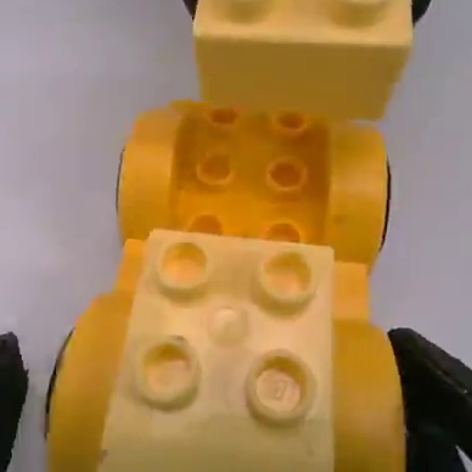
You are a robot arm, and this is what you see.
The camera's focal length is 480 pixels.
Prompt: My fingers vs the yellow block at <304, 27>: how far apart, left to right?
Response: 0.6 in to the right

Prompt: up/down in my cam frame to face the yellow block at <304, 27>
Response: Up

